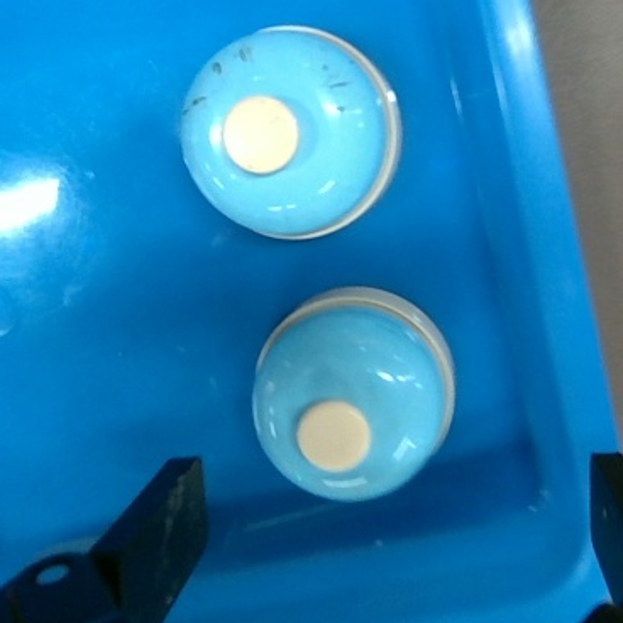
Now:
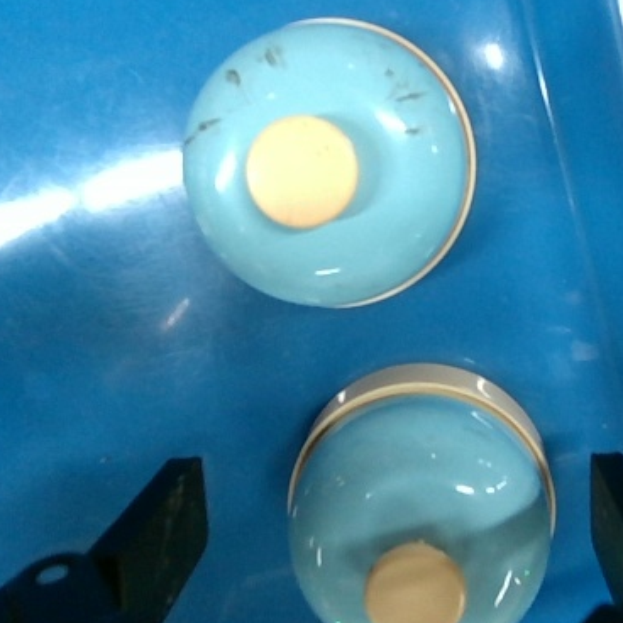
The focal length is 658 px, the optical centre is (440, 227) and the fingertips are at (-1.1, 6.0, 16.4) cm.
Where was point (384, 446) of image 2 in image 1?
[324, 338]
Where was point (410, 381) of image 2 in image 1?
[350, 298]
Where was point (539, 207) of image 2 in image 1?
[450, 175]
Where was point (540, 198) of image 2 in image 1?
[451, 168]
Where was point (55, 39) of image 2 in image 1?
[92, 36]
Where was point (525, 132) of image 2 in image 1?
[442, 118]
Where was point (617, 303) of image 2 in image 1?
[503, 249]
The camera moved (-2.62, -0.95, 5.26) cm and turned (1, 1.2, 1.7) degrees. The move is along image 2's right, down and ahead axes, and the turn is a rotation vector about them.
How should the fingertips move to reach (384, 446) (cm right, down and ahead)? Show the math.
Same point in image 1: (324, 338)
Lens distortion: small
With the camera's turn undone = (324, 338) rotated by (-1, -1.2, -1.7) degrees = (313, 354)
Shift in y = 354 − 446 = -92 px
Pixels from centre = 354 − 227 = 127 px
Depth = (focal length × move down − pixels from centre × move ahead) / shift = (658 × (-0.95) − 127 × 5.26) / (-92) = (-625.1 − 668.02) / (-92) = -1293.12 / (-92) = 14.1 cm
Right of the camera = (x − centre x) × depth / focal length = (384 − 440) × 14.1 / 658 = -1.2 cm
Down from the camera = (y − centre y) × depth / focal length = (446 − 227) × 14.1 / 658 = 4.7 cm
From the fingertips = (right, down, depth) − fingertips = (-1.2, 4.7, 14.1) − (-1.1, 6.0, 16.4) = (-0.1, -1.3, -2.3) cm
If I closed now, would that point be between the fingertips? maybe
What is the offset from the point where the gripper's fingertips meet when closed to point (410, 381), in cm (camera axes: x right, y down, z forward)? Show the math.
Same point in image 1: (350, 298)
Lens distortion: small
With the camera's turn undone = (350, 298) rotated by (-1, -1.2, -1.7) degrees = (338, 313)
Shift in x = 338 − 410 = -72 px
Pixels from centre = 338 − 440 = -102 px
Depth = (focal length × move right − pixels from centre × move ahead) / shift = (658 × (-2.62) − (-102) × 5.26) / (-72) = (-1723.96 − (-536.52)) / (-72) = -1187.44 / (-72) = 16.5 cm
Right of the camera = (x − centre x) × depth / focal length = (410 − 440) × 16.5 / 658 = -0.8 cm
Down from the camera = (y − centre y) × depth / focal length = (381 − 227) × 16.5 / 658 = 3.9 cm
From the fingertips = (right, down, depth) − fingertips = (-0.8, 3.9, 16.5) − (-1.1, 6.0, 16.4) = (0.3, -2.1, 0.1) cm
If I closed now, would that point be between the fingertips? no
